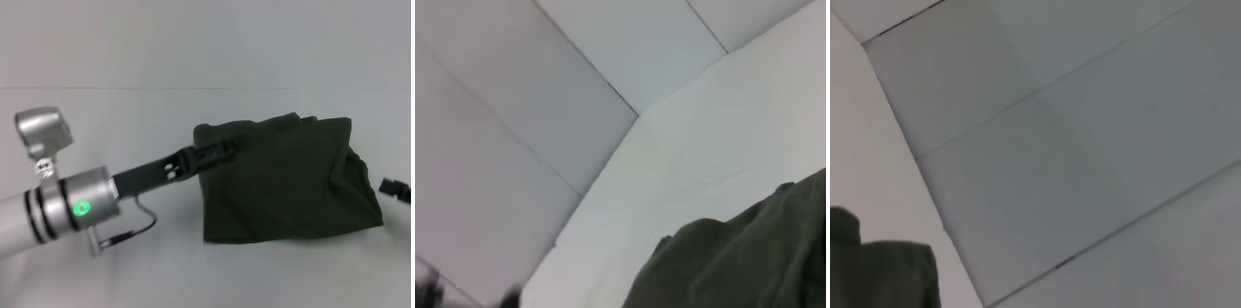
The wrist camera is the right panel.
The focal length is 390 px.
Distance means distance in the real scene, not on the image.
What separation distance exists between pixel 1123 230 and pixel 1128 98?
0.961ft

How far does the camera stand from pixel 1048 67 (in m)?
0.937

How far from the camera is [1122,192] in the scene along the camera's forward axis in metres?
0.796

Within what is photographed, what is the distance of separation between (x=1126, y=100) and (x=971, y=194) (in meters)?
0.398

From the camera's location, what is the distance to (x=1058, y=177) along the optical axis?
2.728ft

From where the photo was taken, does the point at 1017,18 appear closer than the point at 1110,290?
No

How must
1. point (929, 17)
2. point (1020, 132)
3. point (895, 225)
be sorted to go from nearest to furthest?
1. point (895, 225)
2. point (1020, 132)
3. point (929, 17)

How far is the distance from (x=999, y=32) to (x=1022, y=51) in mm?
89

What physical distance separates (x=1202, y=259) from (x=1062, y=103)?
16.88 inches

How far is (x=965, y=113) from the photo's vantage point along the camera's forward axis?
3.053 feet

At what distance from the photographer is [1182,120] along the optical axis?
2.707ft

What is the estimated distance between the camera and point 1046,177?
837mm

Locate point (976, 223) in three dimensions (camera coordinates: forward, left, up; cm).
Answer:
(82.9, 11.5, -14.1)

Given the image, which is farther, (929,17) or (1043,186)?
(929,17)

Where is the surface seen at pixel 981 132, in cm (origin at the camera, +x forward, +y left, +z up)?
(90.4, 11.4, 5.5)

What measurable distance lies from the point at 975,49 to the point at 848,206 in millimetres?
626

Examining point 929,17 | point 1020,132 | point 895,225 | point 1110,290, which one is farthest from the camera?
point 929,17

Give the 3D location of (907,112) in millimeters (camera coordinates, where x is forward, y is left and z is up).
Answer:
(961, 302, 108)

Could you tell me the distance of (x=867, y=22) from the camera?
101.0 cm

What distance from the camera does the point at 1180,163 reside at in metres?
0.794

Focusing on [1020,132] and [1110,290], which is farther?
[1020,132]

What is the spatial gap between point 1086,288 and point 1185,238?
0.686 ft

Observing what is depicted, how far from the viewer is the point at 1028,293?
76.0 centimetres
